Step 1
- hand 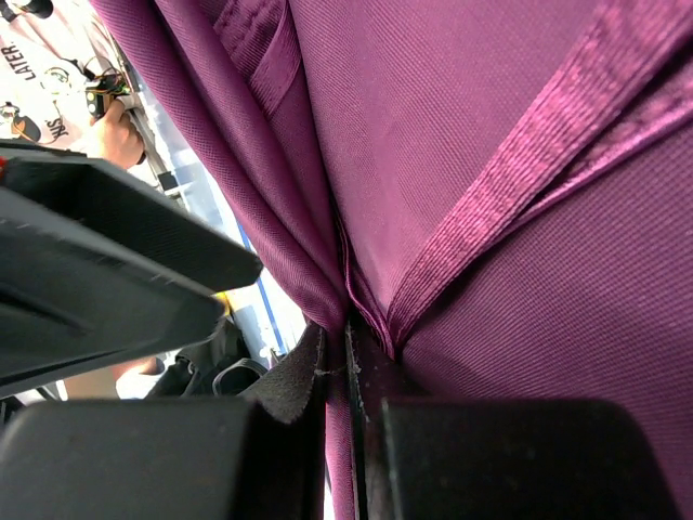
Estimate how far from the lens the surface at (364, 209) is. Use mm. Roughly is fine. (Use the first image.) I'd estimate 123 mm.
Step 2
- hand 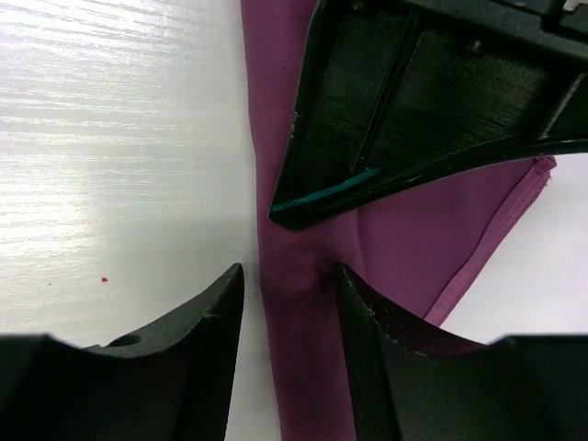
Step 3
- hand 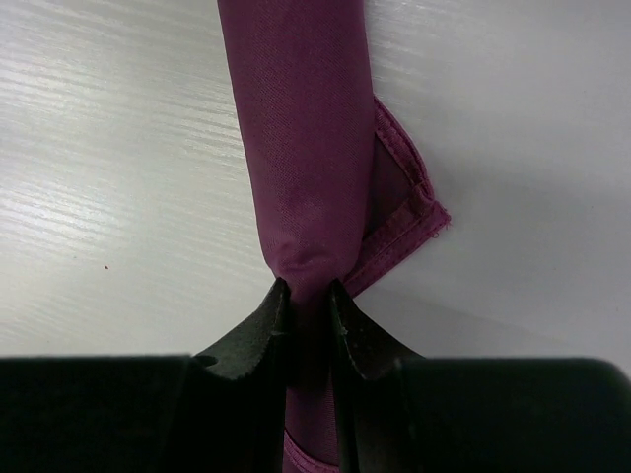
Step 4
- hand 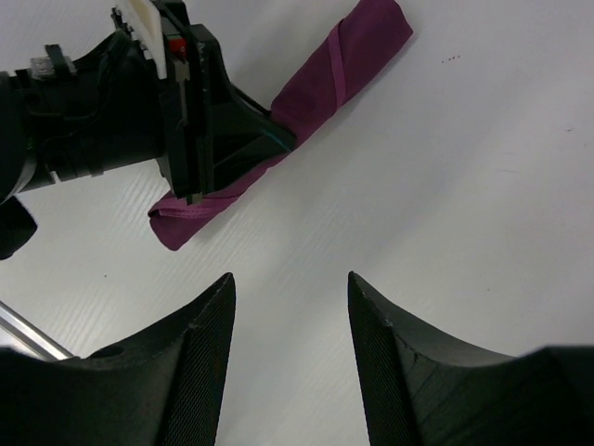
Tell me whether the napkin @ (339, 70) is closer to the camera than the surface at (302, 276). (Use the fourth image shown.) yep
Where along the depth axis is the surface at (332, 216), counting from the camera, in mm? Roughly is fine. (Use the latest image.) I'd say 309 mm.
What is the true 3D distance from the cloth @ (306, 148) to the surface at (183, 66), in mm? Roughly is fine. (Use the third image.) Close to 62 mm.
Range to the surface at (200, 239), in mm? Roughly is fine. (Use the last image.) The camera is 325 mm from the surface at (200, 239).
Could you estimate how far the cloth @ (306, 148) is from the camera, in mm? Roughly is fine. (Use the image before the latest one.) 112 mm or so.
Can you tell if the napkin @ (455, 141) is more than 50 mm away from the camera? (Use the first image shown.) yep
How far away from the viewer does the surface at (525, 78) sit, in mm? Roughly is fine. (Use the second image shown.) It's about 85 mm away.
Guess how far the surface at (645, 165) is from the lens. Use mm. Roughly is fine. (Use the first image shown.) Roughly 61 mm from the viewpoint.
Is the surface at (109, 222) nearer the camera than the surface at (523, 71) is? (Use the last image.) nope
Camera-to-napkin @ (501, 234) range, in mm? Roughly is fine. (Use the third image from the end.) The napkin @ (501, 234) sits about 203 mm away.
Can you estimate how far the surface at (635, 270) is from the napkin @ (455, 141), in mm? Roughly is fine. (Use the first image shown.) 41 mm
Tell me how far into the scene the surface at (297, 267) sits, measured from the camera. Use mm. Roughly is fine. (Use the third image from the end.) Its depth is about 152 mm.
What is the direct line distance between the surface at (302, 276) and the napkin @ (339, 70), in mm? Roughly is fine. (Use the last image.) I'd say 171 mm.
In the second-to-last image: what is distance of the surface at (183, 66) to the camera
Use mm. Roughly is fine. Roughly 137 mm.
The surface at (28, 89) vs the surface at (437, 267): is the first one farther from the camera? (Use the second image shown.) nope
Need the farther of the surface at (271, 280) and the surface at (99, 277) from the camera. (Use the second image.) The surface at (271, 280) is the farther one.
